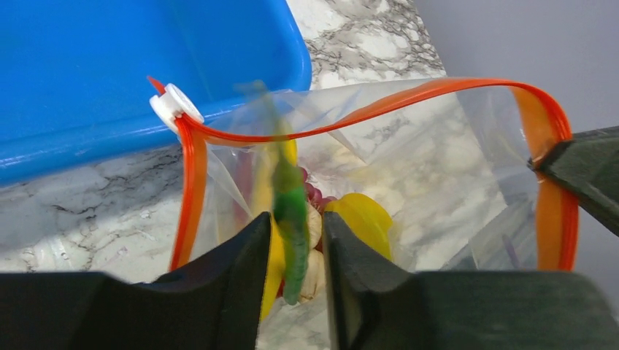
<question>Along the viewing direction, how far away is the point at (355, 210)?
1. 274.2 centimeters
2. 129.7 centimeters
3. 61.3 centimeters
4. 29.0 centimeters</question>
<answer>4</answer>
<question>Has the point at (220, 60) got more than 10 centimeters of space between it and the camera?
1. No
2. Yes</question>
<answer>2</answer>
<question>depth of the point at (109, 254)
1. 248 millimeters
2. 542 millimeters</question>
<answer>1</answer>
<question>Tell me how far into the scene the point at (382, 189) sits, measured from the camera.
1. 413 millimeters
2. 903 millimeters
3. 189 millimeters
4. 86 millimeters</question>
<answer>1</answer>
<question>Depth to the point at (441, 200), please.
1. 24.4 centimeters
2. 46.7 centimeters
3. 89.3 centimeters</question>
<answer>2</answer>
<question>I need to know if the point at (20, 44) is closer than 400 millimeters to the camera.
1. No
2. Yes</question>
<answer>2</answer>
